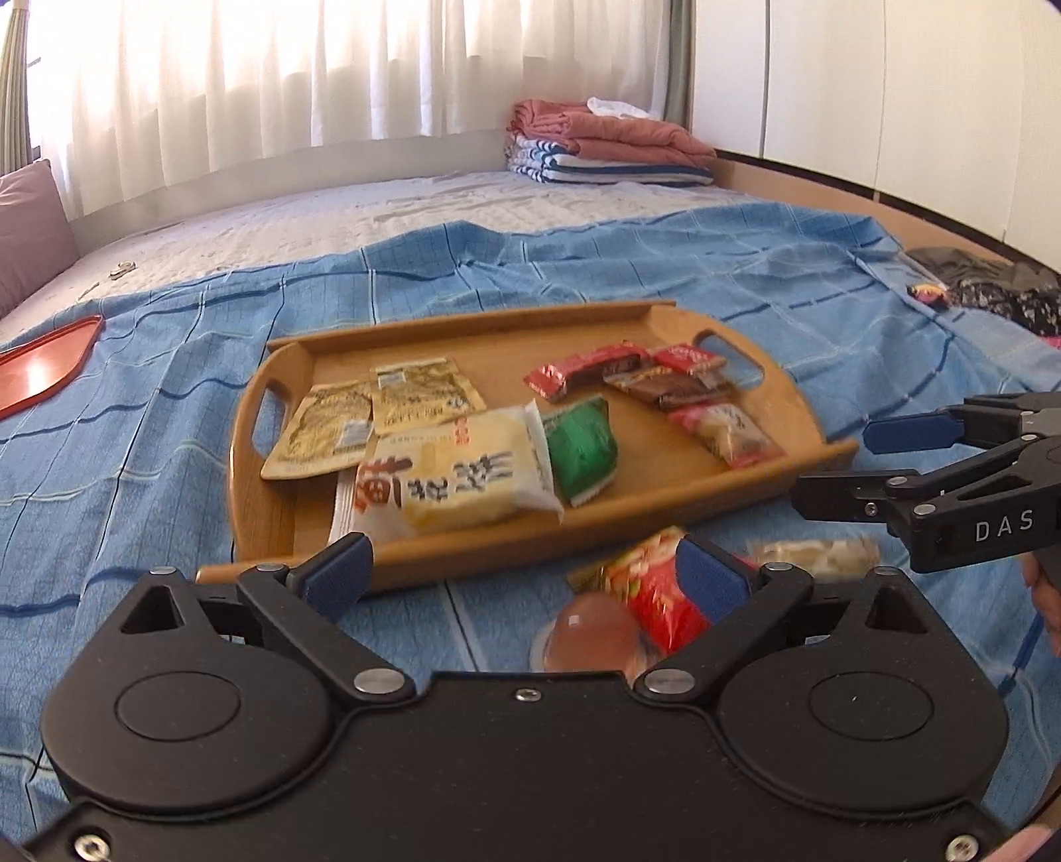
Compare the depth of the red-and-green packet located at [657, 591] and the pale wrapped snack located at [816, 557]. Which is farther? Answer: The pale wrapped snack.
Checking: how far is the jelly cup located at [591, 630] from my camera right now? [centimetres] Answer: ~16.5 centimetres.
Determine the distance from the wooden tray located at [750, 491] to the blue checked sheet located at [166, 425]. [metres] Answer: ~0.396 metres.
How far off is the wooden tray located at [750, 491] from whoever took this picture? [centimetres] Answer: ~24.8 centimetres.
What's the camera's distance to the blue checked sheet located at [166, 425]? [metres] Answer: ~0.300 metres.
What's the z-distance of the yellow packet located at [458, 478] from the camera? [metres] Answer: ~0.225 metres.
